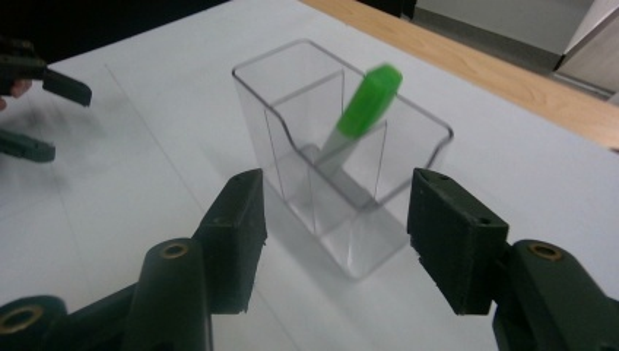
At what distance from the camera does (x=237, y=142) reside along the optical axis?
304mm

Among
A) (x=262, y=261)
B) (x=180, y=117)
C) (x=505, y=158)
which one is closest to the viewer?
(x=262, y=261)

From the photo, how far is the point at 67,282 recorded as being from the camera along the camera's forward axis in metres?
0.223

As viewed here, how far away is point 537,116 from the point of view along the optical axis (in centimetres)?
30.0

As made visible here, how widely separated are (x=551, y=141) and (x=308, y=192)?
0.237 metres

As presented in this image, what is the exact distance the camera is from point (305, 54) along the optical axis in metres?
0.222

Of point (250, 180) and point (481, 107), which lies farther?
point (481, 107)

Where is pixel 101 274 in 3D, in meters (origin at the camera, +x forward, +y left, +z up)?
(0.226, 0.149, -0.071)

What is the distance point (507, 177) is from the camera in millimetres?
258

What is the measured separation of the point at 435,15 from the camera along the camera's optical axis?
5.203 ft

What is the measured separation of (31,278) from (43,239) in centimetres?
3.3

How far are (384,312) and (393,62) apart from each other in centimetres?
28.6

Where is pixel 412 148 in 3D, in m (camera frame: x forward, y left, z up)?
(0.184, -0.060, 0.015)

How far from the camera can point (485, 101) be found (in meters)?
0.319

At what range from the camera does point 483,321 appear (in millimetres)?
191

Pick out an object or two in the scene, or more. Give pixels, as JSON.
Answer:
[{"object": "holder", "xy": [343, 168]}]

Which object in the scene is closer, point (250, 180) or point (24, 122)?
point (250, 180)

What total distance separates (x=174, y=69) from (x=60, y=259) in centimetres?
25.1
